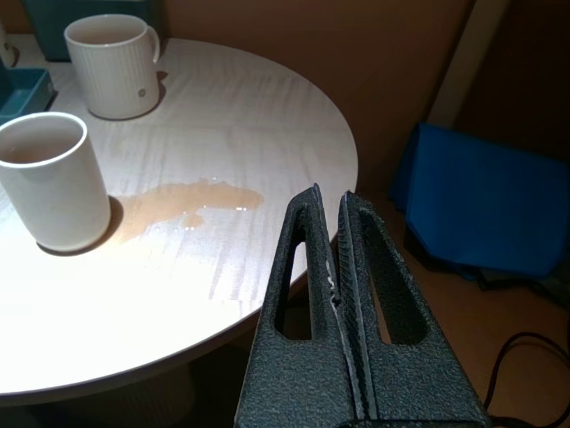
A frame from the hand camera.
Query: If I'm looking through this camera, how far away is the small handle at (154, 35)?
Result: approximately 55.4 centimeters
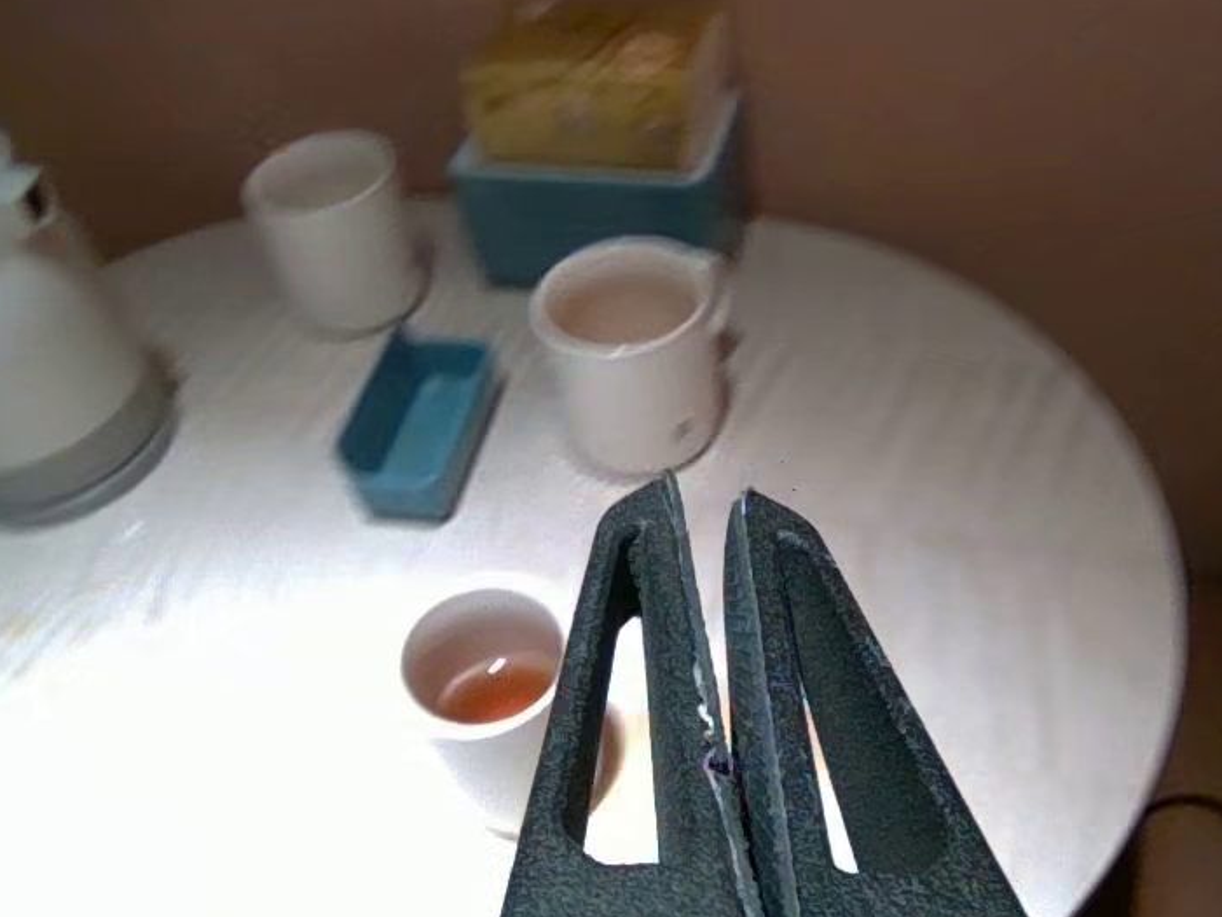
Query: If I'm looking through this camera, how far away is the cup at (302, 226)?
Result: approximately 67.4 centimeters
